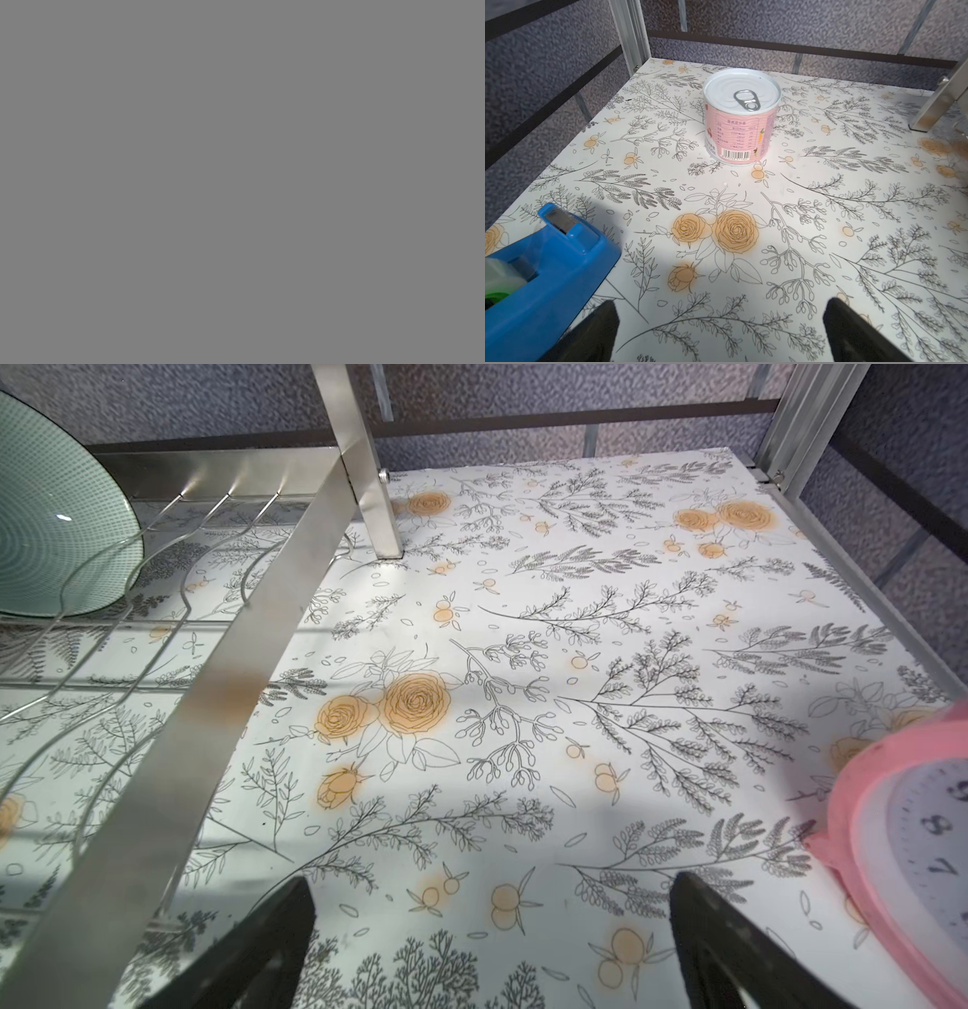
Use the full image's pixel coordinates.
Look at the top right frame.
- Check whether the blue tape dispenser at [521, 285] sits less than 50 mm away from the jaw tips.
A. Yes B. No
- B. No
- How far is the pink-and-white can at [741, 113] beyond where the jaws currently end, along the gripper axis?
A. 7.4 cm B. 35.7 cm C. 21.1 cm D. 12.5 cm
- D. 12.5 cm
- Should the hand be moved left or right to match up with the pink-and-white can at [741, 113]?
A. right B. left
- A. right
